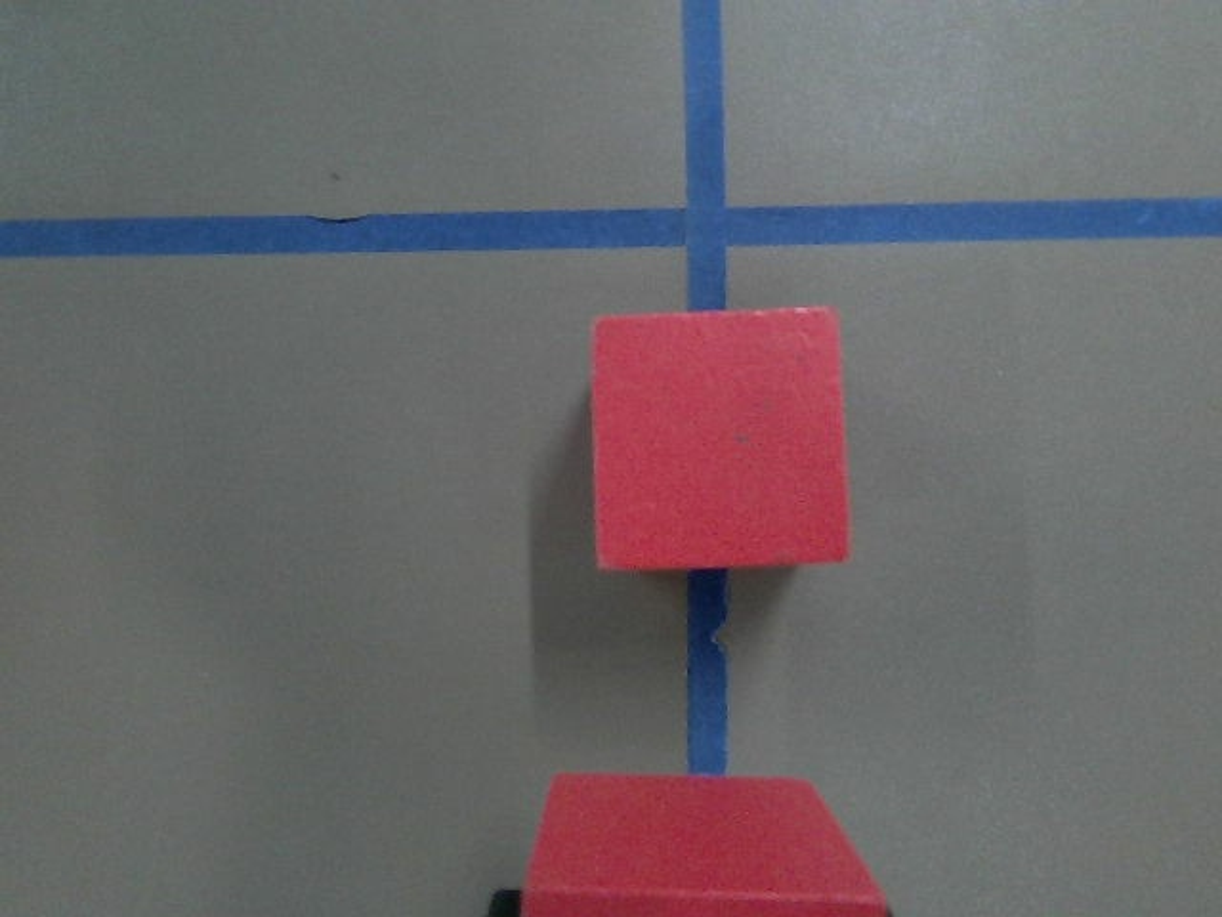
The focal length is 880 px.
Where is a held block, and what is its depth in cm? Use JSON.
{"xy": [707, 841], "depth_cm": 14.3}
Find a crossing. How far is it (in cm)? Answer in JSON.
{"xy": [703, 226], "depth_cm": 22.7}
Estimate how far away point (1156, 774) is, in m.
0.214
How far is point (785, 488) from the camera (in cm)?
17.4
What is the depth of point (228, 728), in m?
0.226
